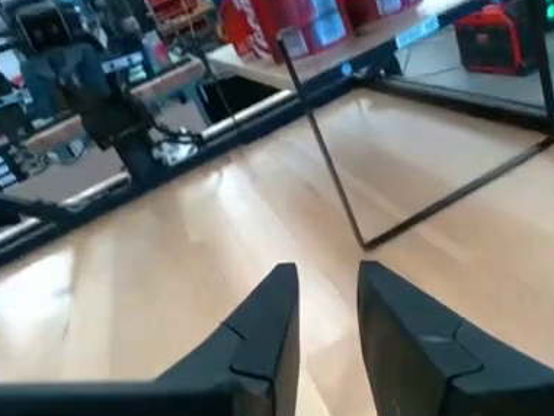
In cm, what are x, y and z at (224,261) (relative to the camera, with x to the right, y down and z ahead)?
(-5.1, 5.1, 46.1)

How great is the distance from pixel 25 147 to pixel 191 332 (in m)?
1.946

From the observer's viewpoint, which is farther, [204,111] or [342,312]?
[204,111]

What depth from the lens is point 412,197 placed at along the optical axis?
42.4 centimetres

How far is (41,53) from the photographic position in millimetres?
508

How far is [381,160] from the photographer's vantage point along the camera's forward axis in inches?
20.03

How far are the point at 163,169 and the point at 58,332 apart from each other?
334 mm

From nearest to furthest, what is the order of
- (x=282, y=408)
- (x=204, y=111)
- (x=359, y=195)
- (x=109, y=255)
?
(x=282, y=408) → (x=359, y=195) → (x=109, y=255) → (x=204, y=111)

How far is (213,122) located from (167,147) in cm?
138.8

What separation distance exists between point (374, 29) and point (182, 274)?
28.7 cm

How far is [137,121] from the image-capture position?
0.704 metres

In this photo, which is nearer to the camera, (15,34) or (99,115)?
(15,34)

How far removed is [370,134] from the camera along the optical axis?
586 mm

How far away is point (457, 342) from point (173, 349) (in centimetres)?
33.7

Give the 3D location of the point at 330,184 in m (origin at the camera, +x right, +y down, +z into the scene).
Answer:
(0.058, -0.026, 0.509)

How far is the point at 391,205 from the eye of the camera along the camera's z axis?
16.76 inches

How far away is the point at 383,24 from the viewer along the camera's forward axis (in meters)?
0.347

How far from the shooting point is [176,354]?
367 mm

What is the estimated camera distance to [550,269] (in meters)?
0.289

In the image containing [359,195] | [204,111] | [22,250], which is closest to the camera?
[359,195]

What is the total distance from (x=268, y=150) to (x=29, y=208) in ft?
1.202

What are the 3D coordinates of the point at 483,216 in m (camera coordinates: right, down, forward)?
(0.159, 0.006, 0.361)

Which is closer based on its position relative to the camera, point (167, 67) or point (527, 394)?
point (527, 394)
